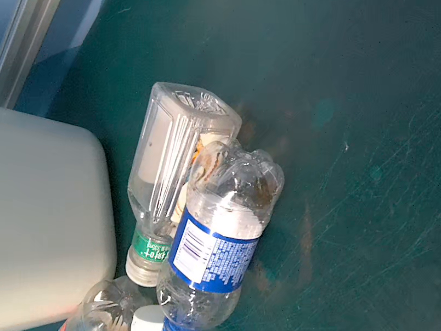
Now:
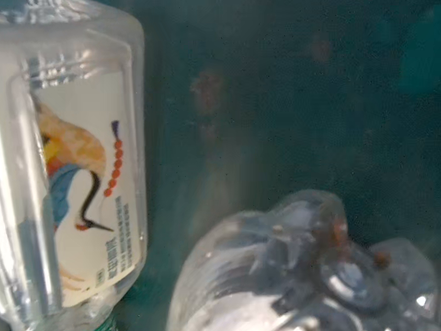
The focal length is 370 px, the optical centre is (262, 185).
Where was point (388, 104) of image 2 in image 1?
[308, 131]
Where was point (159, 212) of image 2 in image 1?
hidden
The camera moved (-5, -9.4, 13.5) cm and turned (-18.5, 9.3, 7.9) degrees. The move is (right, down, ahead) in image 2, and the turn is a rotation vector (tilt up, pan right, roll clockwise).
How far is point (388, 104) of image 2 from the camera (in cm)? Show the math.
Same point in image 1: (308, 131)
Lens distortion: small, but non-square pixels can throw off triangulation
Depth by eye ≈ 9.4 cm
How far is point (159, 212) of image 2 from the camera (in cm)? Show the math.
Same point in image 1: hidden, so can't triangulate
Depth by eye ≈ 14.9 cm
